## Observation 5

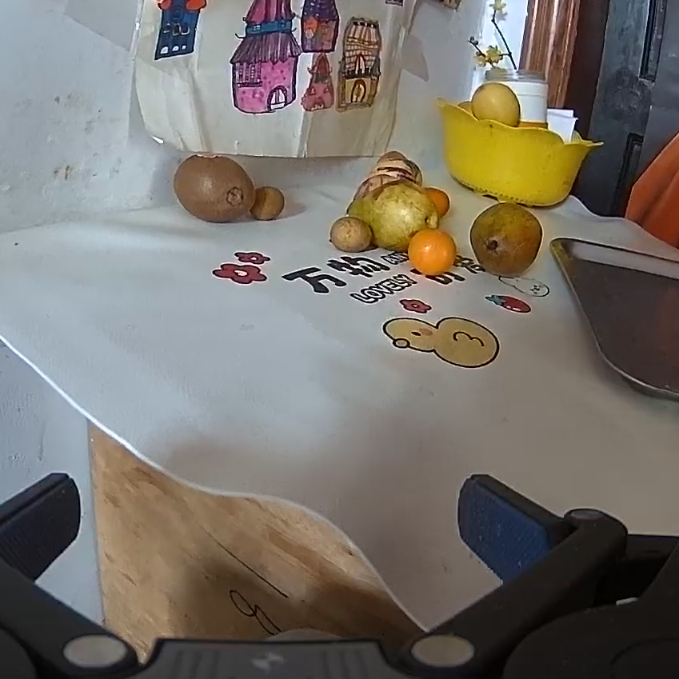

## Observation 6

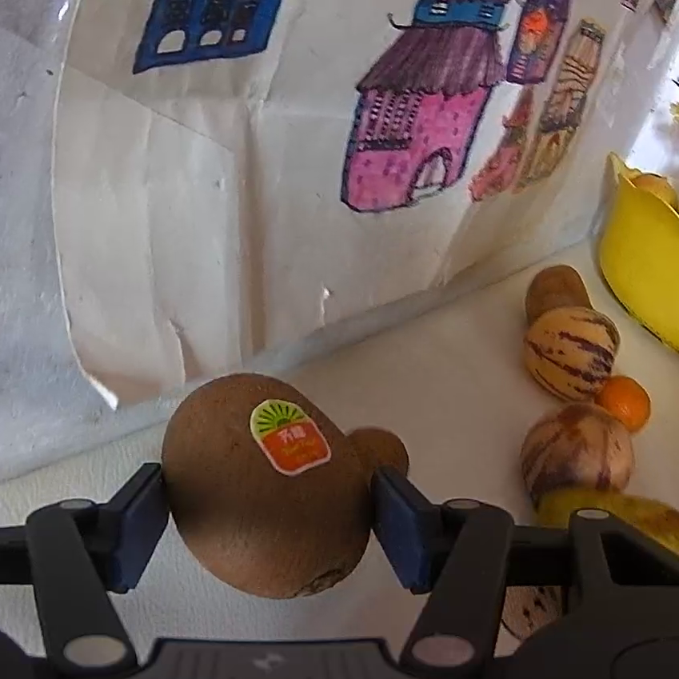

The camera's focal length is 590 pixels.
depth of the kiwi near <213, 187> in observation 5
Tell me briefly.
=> It's 41.2 centimeters away.
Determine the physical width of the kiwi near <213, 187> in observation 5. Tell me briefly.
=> Around 6.0 centimeters, I'd say.
